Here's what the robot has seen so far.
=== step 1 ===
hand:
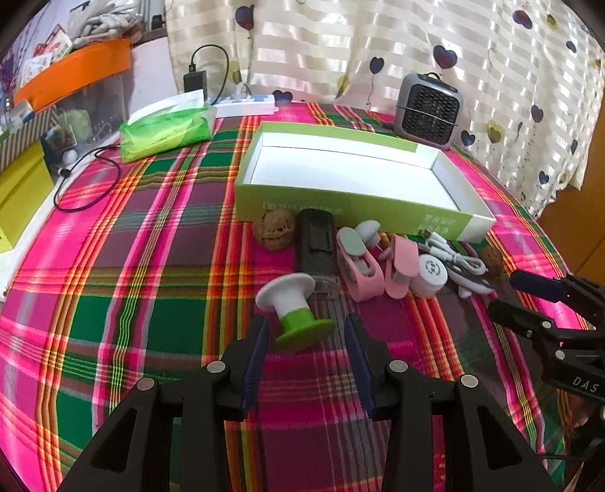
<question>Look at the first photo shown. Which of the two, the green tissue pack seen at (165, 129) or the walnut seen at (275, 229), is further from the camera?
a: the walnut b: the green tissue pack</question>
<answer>b</answer>
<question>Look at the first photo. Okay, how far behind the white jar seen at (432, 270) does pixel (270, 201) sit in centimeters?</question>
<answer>2.5 cm</answer>
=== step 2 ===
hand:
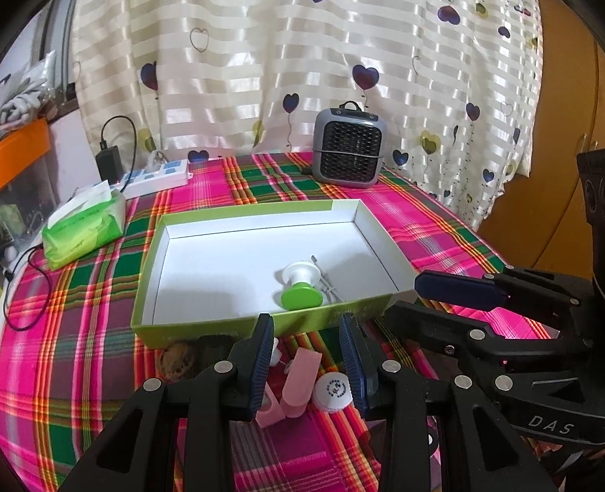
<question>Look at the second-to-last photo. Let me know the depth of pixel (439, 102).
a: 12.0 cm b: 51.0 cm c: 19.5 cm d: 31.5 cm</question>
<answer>d</answer>
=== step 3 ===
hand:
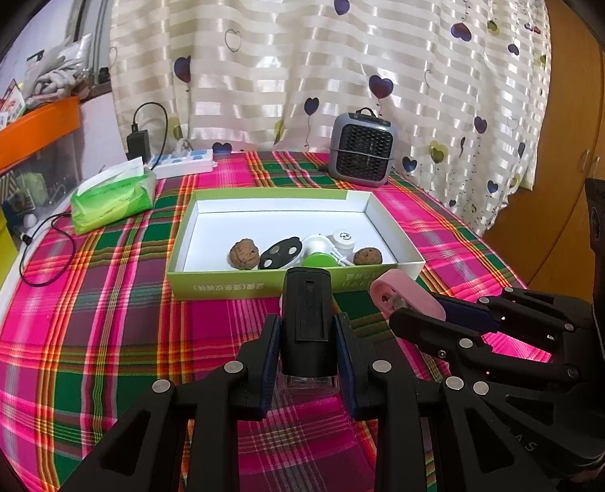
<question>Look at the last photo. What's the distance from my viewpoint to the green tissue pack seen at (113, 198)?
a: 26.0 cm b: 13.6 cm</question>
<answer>a</answer>
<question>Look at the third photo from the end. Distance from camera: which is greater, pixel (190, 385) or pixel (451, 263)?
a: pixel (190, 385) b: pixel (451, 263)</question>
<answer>b</answer>
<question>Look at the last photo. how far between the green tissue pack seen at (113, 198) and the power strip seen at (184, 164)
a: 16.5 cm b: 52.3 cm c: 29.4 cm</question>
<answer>a</answer>
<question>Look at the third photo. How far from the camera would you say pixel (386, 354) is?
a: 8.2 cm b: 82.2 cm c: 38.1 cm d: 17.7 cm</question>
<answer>d</answer>
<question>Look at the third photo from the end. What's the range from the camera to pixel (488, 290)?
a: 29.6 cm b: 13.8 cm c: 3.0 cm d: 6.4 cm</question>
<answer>b</answer>
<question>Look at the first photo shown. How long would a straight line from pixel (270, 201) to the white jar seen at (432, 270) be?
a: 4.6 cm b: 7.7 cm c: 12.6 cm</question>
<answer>c</answer>
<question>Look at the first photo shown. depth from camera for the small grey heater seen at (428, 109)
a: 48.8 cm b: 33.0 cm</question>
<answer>b</answer>
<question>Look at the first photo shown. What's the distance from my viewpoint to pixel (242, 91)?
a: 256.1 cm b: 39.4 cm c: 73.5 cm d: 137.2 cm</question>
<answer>b</answer>
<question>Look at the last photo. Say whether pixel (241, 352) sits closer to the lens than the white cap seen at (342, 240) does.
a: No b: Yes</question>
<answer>b</answer>
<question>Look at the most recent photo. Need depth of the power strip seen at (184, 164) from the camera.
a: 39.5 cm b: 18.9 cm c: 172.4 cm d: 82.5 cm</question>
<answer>a</answer>
